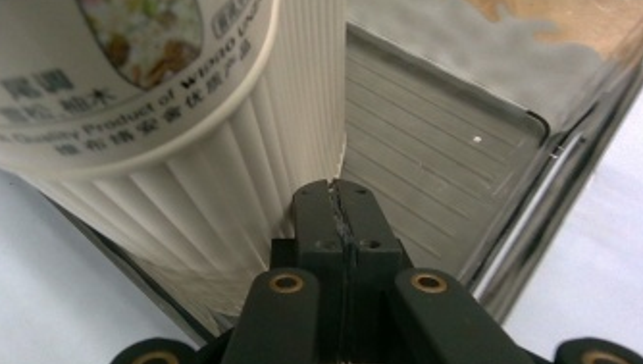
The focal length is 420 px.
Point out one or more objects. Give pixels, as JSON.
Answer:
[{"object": "cream bottle", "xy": [166, 133]}]

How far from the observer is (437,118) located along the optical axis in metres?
0.19

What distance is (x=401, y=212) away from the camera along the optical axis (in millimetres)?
171

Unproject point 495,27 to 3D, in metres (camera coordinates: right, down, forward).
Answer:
(0.068, -0.061, 0.170)

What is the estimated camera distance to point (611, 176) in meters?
0.18

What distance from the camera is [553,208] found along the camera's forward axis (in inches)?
6.60

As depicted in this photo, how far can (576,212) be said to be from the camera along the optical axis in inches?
6.67

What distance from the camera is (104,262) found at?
0.16 m

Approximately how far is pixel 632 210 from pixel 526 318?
0.06m

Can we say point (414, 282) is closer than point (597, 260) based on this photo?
Yes

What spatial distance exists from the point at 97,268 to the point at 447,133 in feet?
0.52

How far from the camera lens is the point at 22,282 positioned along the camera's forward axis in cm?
16.1

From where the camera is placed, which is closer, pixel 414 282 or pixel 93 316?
pixel 414 282

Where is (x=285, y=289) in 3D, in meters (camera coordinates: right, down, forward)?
(-0.006, 0.018, 0.068)

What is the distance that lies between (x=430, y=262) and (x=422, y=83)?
0.09m

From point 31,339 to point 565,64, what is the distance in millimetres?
228

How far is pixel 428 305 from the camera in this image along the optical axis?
65 mm
